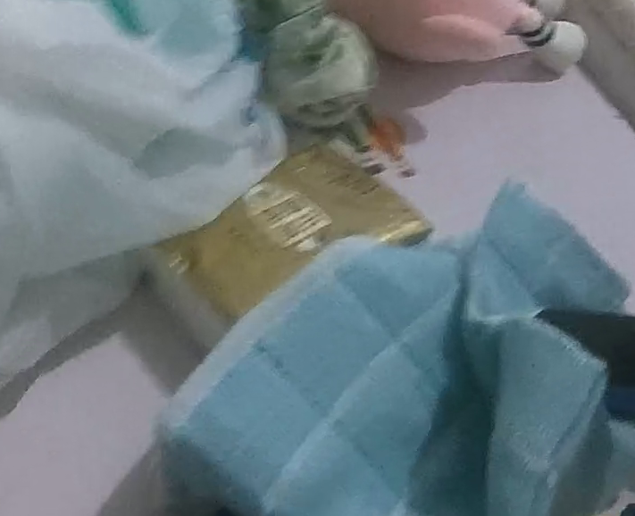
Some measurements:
Tell me the distance from the viewpoint to the spot at pixel x=459, y=403. (in centimeters) Roughly is fine. -> 15 centimetres
What's the camera depth reading for the spot at pixel x=578, y=71 (centimeters)? Roughly is fine. -> 33 centimetres
Which of the spot at pixel x=138, y=221 or the spot at pixel x=452, y=76 is the shorter distance from the camera? -> The spot at pixel x=138, y=221
I'd like the distance from the camera to the spot at pixel x=303, y=439. (in centimeters) Roughly is fine. -> 13 centimetres
Determine the distance from the spot at pixel x=303, y=439 to the spot at pixel x=403, y=390. (in centimeters) Roughly is fine. -> 3 centimetres
